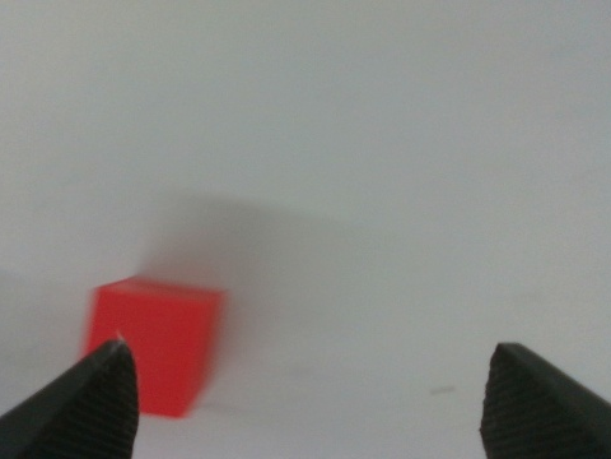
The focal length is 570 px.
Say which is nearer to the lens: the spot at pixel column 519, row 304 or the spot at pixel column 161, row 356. the spot at pixel column 161, row 356
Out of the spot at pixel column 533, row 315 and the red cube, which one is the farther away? the spot at pixel column 533, row 315
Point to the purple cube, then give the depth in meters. not in this picture
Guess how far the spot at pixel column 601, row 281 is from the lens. 0.293 m
